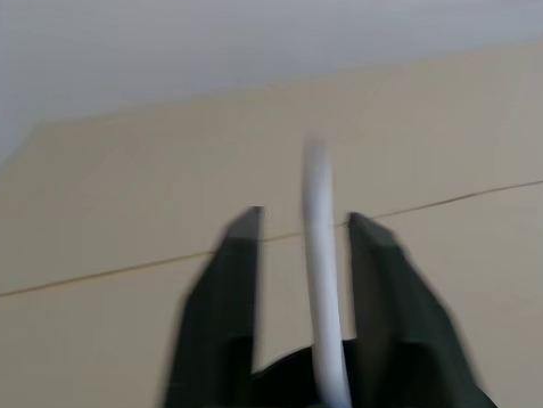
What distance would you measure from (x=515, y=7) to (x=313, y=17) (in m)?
0.44

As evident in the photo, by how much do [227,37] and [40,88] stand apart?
1.200 ft

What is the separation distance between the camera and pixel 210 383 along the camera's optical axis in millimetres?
73

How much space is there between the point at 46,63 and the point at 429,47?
76.4 cm

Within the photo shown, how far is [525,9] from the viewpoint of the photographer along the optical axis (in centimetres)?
94.5

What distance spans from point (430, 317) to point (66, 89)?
89.7 centimetres

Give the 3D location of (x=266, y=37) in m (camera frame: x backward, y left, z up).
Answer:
(-0.873, 0.009, 0.326)

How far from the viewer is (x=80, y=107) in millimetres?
863

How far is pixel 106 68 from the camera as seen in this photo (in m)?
0.84

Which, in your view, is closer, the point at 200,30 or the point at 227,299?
the point at 227,299

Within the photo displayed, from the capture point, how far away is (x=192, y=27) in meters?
0.84

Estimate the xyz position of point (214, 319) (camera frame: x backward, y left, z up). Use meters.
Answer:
(-0.087, 0.011, -0.023)

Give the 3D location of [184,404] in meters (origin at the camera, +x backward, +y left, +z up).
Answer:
(-0.070, 0.014, -0.031)

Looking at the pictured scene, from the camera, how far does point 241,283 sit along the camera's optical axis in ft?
0.32

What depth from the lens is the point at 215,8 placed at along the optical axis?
2.731ft

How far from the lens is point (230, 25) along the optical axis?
2.791 ft

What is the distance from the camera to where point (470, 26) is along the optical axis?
941 millimetres

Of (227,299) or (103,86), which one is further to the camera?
(103,86)

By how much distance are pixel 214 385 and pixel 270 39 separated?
87.7 cm

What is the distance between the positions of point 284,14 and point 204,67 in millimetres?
185
